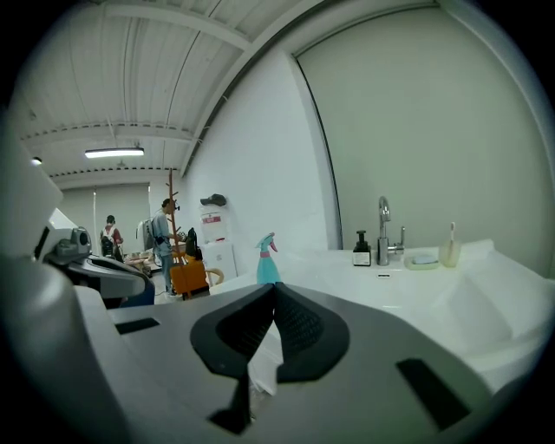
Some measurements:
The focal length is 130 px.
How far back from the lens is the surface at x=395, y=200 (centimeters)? 50.7
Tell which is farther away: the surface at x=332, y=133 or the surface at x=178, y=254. surface at x=178, y=254
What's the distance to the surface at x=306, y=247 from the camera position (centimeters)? 71.3
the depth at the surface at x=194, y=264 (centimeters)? 161.3
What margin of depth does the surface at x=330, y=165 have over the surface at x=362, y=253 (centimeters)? 28.8
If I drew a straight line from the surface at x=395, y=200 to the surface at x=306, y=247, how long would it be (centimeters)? 51.9
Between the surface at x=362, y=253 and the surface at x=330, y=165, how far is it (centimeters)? 53.7
